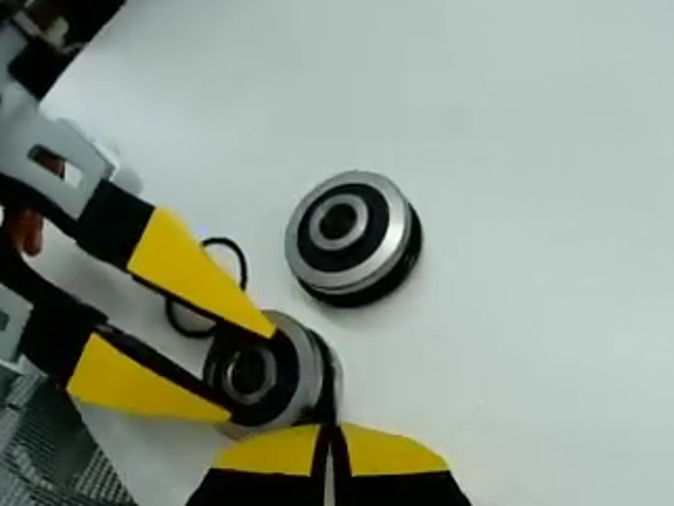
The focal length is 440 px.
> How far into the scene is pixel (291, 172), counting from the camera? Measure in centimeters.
I'd estimate 18.6 centimeters.
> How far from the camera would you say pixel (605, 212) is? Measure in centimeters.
It's 12.0 centimeters away.
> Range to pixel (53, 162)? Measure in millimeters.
About 128 millimeters.
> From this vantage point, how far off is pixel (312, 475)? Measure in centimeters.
Close to 8.0 centimeters.
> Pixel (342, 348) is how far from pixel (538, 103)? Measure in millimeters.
They're about 114 millimeters apart.
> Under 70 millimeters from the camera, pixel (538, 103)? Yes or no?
No
